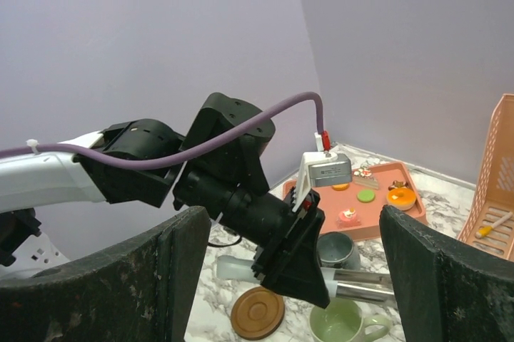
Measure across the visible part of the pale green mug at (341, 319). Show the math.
Actual span: about 12.8 cm
Endpoints: (309, 319), (390, 319)
Span in pixels = 390 - 309 = 81 px
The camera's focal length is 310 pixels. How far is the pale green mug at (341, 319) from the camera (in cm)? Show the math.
Distance from the camera = focal length * actual span / span in pixels = 310 * 12.8 / 81 = 49.0 cm
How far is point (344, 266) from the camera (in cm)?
57.8
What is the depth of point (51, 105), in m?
0.58
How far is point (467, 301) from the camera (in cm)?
6.9
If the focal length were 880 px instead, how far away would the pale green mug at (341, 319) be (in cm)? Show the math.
Distance from the camera = focal length * actual span / span in pixels = 880 * 12.8 / 81 = 139.1 cm
